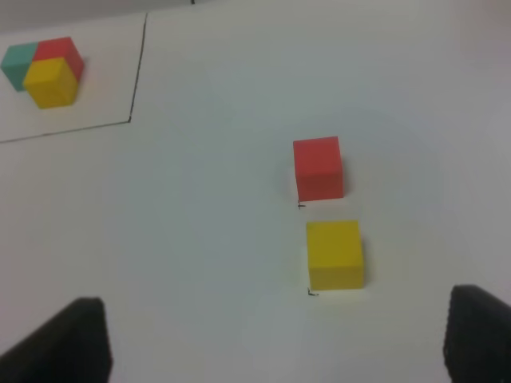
the yellow cube at 334,245 left/right of gripper:
right
fingertips to the red block at 318,163 along approach axis:
29 centimeters
the yellow cube at 334,245 depth along approach from the fingertips:
22 centimeters
lateral correction for the red block at 318,163:
right
